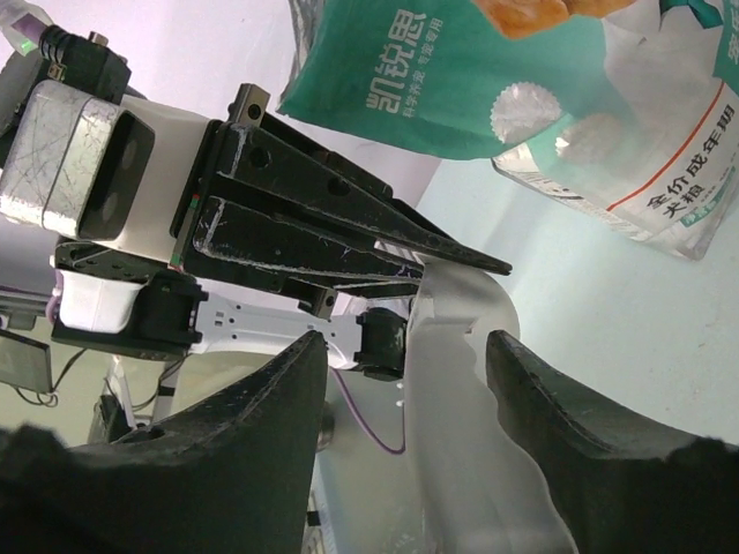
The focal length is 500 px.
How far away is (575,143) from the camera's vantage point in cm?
31.4

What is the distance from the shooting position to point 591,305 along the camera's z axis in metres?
0.505

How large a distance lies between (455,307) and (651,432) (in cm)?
11.0

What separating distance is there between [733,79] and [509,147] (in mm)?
170

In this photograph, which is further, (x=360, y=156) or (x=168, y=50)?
(x=360, y=156)

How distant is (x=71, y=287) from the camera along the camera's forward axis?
42.8 centimetres

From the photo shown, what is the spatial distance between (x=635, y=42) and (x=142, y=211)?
0.287 meters

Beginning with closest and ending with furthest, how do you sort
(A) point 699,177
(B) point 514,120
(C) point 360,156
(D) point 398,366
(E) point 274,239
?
(E) point 274,239 < (B) point 514,120 < (A) point 699,177 < (D) point 398,366 < (C) point 360,156

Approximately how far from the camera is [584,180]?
343mm

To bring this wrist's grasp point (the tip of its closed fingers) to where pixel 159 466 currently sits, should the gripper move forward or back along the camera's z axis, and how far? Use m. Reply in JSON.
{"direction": "back", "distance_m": 0.095}

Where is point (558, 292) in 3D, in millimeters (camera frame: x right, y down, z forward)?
(215, 18, 549)

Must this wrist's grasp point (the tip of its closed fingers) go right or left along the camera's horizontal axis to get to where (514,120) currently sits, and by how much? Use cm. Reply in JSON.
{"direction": "right", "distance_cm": 7.9}

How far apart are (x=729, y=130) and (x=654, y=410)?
0.241 metres

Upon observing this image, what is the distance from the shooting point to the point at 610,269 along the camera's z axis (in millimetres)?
493

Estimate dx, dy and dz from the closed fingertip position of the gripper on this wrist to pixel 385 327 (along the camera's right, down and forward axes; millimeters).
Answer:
(10, 46, 490)

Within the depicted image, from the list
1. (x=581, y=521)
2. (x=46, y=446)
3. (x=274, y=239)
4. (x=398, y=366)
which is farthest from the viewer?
(x=398, y=366)

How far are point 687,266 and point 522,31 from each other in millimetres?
272

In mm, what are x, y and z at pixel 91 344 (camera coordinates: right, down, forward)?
(-266, 65, 496)

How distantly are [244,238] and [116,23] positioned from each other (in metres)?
0.610

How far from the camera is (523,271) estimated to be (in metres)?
0.604

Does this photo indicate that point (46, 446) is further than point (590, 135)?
No

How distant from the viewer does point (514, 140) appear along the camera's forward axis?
30.9cm

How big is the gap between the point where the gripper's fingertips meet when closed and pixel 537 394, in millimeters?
61

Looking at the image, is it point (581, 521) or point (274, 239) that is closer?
point (581, 521)

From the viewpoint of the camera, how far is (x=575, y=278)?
0.531 metres

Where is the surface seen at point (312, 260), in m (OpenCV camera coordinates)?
(-0.022, -0.006, 0.196)

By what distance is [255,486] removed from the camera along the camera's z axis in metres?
0.085
